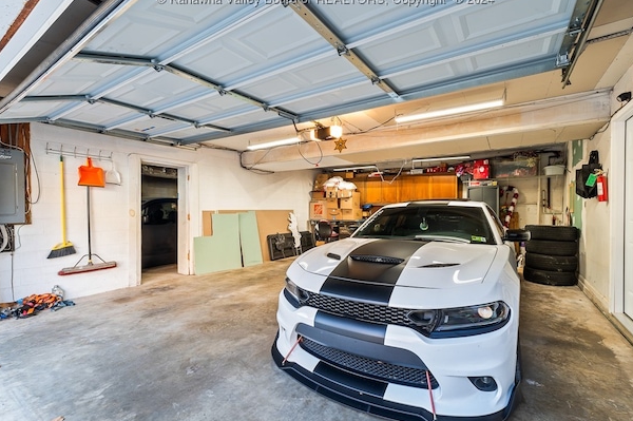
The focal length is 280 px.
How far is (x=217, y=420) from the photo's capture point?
1623 millimetres

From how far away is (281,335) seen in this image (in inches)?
81.3

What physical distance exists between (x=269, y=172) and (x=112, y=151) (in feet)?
11.4

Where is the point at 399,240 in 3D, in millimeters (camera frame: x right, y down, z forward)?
(725, 259, 2399)

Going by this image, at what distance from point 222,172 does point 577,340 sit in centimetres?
631

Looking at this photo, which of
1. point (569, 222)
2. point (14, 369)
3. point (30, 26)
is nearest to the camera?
point (30, 26)

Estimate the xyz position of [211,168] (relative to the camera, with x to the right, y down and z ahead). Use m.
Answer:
(-2.26, -0.90, 6.13)

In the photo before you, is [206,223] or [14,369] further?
[206,223]

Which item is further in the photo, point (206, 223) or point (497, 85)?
point (206, 223)

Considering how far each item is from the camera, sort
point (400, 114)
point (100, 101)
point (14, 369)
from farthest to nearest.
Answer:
point (400, 114)
point (100, 101)
point (14, 369)

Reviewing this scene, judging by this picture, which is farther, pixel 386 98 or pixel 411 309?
pixel 386 98

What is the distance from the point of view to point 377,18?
175 centimetres

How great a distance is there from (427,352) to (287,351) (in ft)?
3.15

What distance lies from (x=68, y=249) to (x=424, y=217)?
4.87 meters

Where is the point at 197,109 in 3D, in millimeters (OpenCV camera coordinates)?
(-1383, -1183, 3340)

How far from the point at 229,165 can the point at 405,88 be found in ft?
15.6

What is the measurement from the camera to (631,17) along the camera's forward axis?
1901 mm

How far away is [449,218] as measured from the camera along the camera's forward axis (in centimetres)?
257

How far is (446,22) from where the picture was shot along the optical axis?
176 cm

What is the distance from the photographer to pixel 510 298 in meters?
1.48

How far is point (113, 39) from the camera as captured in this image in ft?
6.31

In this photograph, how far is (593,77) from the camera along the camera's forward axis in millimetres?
2826

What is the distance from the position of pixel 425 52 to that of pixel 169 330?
3.50m
